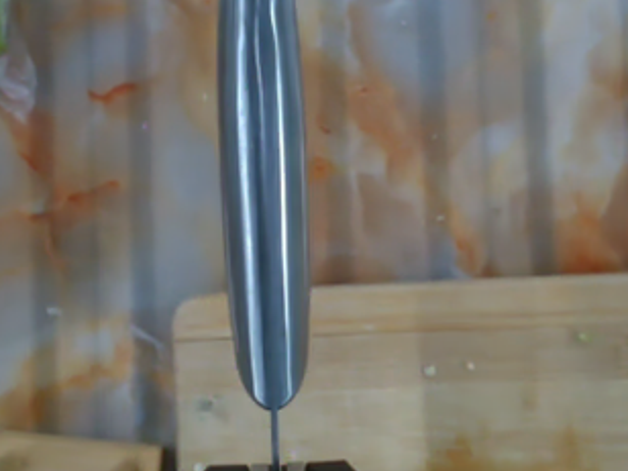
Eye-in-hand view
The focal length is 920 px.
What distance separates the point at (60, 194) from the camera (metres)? about 0.375 metres
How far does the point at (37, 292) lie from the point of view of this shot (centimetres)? about 37.2 centimetres
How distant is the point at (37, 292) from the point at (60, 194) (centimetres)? about 4.1 centimetres
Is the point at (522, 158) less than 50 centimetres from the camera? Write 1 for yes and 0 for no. 1
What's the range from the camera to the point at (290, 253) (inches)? about 6.6 inches
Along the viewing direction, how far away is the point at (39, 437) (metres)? about 0.360 metres
